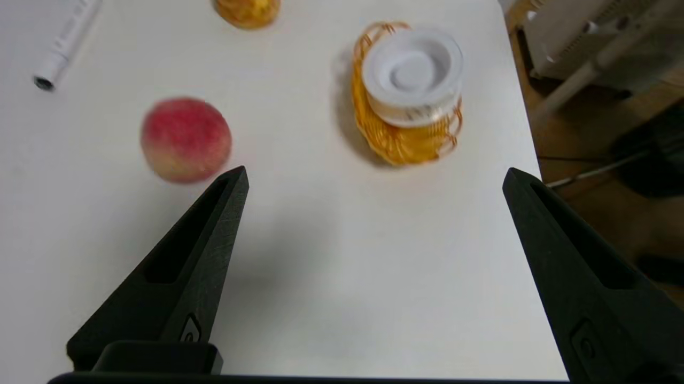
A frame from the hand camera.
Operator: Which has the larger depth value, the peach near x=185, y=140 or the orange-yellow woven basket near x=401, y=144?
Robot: The orange-yellow woven basket
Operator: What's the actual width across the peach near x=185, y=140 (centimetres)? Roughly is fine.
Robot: 7 centimetres
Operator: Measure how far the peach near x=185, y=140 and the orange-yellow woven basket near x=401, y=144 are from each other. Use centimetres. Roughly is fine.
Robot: 20 centimetres
